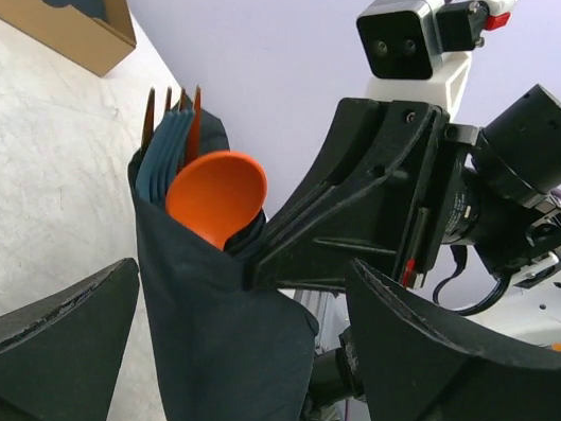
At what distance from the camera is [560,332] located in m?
0.455

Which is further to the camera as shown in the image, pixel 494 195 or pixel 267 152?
pixel 267 152

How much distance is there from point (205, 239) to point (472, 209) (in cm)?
17.6

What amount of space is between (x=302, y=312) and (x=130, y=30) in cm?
42.0

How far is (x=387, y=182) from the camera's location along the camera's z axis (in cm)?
21.4

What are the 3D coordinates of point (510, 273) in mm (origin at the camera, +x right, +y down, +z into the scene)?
(163, 44, 302)

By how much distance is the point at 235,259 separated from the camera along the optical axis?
18.2cm

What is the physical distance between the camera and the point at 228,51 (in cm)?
71.9

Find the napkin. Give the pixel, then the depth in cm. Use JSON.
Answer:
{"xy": [227, 363], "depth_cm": 18.1}

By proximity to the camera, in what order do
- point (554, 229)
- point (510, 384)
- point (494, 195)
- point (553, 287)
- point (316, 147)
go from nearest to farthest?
point (510, 384) < point (494, 195) < point (554, 229) < point (553, 287) < point (316, 147)

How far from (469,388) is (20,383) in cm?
7.7

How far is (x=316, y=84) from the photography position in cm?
71.4

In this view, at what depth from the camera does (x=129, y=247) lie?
39.0cm

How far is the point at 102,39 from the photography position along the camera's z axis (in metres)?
0.440

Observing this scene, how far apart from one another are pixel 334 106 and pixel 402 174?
1.750 ft

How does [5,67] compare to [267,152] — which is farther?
[267,152]

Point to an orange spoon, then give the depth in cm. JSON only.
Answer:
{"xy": [218, 195], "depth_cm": 16.4}

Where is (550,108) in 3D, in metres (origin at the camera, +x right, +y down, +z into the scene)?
(0.150, -0.057, 0.240)

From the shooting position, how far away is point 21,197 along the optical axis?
1.018ft
